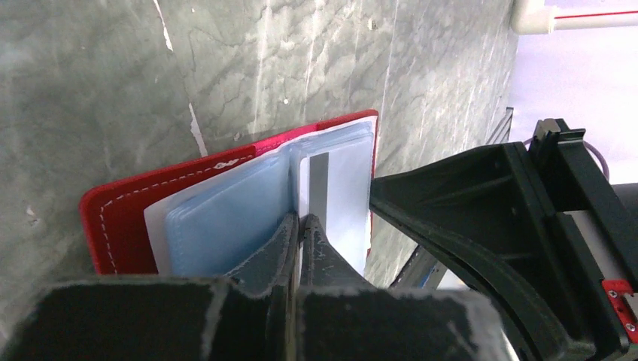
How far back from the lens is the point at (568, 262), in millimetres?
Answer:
Approximately 120 mm
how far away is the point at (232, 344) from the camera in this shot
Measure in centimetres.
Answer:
Approximately 3.9 cm
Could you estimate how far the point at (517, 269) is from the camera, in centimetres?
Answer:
Approximately 13.2 cm
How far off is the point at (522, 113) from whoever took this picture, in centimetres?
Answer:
Approximately 63.3 cm
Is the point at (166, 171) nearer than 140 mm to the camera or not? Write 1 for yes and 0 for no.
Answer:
1
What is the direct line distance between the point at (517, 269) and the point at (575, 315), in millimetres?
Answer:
Approximately 25 mm
